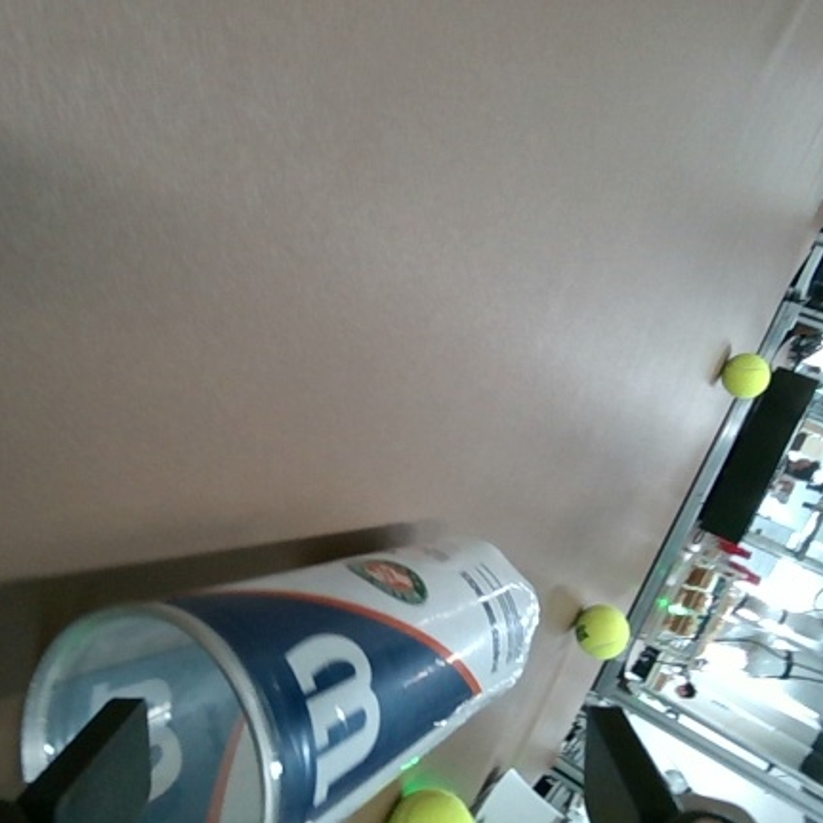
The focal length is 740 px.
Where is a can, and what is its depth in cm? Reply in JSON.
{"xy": [296, 686], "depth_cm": 18.1}
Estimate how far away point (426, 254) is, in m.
0.252
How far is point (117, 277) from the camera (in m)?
0.152
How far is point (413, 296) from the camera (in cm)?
25.6
